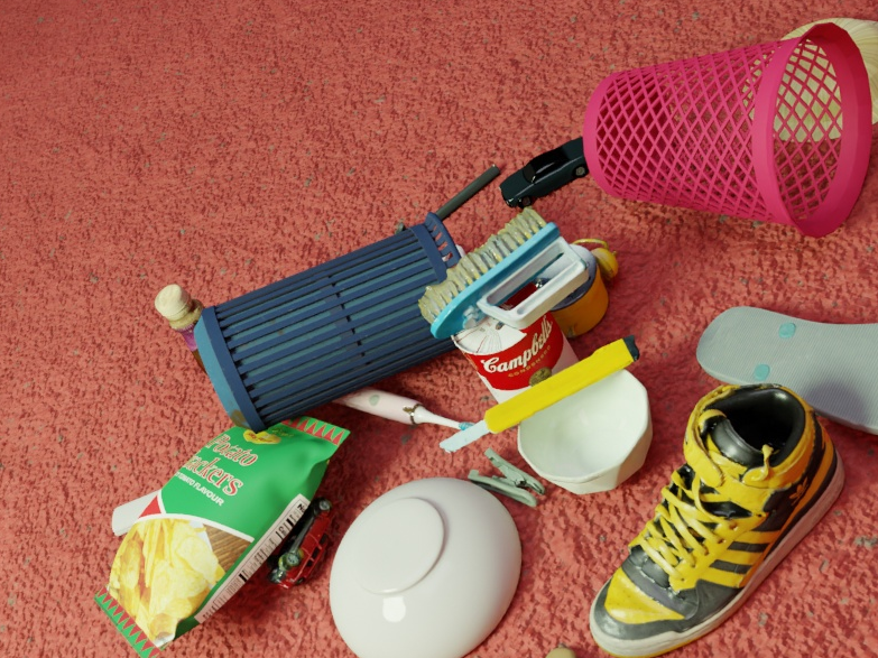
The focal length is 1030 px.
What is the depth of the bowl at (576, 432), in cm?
87.7
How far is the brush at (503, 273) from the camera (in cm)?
86.3
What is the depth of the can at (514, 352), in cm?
92.9
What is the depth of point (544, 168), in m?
1.116
